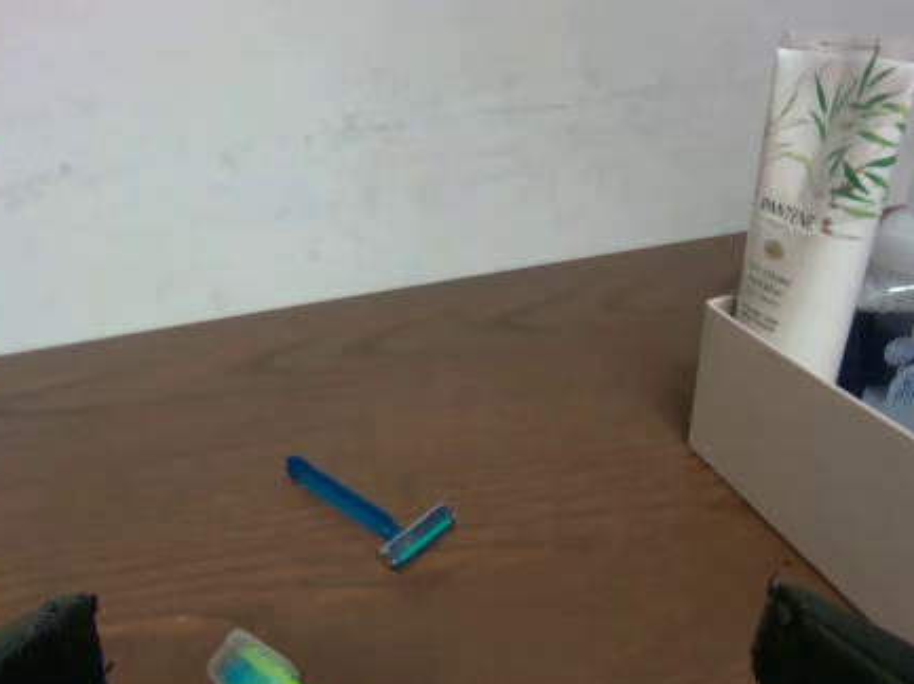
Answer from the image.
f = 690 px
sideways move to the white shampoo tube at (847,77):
17 cm to the right
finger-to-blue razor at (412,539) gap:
25 cm
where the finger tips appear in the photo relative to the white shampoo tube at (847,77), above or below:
Below
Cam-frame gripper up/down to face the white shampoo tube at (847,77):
Up
